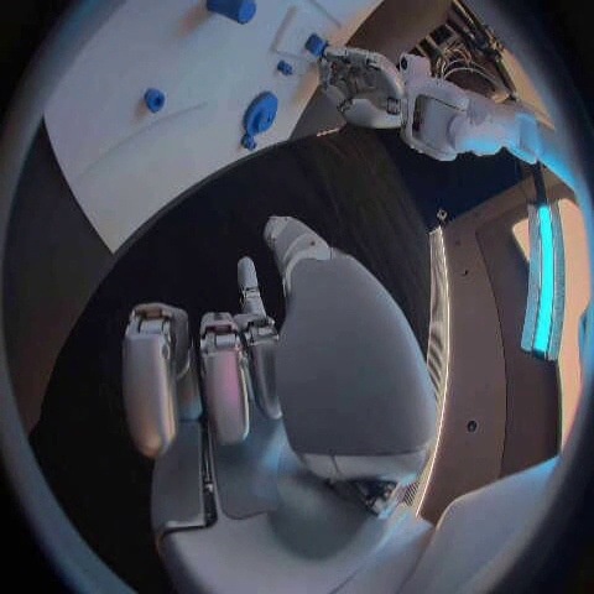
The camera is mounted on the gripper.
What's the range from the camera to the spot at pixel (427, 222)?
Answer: Approximately 196.8 cm
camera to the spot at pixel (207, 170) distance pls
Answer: Approximately 19.5 cm
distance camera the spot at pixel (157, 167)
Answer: Approximately 11.8 cm
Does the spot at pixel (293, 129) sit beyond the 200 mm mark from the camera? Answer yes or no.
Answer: Yes
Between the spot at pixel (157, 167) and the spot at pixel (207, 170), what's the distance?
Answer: Approximately 8.8 cm
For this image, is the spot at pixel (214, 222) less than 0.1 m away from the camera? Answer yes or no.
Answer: No
